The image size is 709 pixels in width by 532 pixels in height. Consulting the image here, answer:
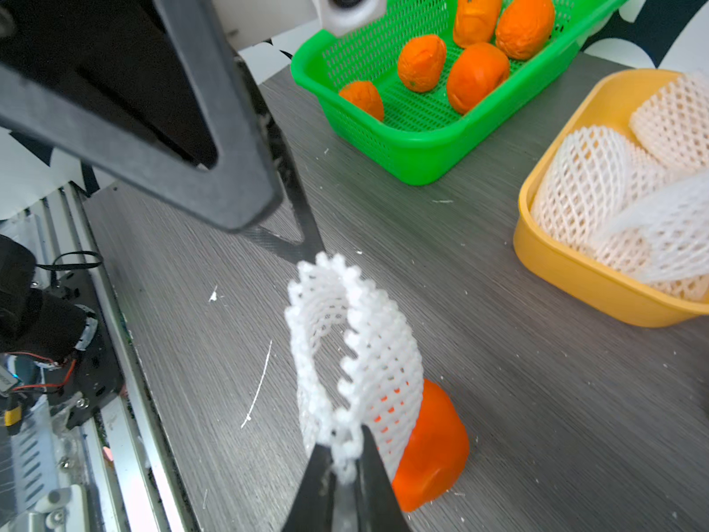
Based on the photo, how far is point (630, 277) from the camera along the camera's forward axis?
0.220 meters

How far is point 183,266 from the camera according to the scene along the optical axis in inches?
15.11

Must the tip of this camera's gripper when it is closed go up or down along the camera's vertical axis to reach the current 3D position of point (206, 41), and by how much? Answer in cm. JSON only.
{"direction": "up", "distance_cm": 9.6}

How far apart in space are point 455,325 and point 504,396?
67 millimetres

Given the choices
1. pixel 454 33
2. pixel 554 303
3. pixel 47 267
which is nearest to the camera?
pixel 554 303

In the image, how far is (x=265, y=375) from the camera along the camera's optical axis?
295mm

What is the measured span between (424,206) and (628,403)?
245 mm

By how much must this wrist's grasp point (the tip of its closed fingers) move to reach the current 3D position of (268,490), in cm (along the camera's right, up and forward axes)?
(-7.2, -12.5, 15.3)

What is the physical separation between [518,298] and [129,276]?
0.469 meters

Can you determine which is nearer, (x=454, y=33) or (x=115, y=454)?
(x=115, y=454)

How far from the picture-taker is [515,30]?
0.411 metres

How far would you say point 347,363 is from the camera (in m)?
0.091

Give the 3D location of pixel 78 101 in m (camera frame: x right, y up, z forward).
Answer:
(-0.066, 0.037, 0.070)

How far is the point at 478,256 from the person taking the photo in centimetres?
31.7

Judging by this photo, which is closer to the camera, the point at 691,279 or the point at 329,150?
the point at 691,279

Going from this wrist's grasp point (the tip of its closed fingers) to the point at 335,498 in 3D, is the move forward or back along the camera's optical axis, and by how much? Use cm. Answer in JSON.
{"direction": "back", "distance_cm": 2.2}

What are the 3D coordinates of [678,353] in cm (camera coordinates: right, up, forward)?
(26.1, -6.6, 24.4)

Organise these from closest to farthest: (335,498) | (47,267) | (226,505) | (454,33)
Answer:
(335,498) < (226,505) < (47,267) < (454,33)

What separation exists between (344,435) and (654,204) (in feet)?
0.842

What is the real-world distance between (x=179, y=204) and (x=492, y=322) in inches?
11.00

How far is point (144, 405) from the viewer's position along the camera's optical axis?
30.2 cm

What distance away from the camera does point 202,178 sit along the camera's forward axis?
0.066m

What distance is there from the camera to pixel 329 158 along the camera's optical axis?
433 mm

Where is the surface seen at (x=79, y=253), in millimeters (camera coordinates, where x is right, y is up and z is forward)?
(-379, 16, 403)

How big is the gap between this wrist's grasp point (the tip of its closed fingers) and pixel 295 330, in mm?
37

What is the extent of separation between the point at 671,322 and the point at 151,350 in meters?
0.486
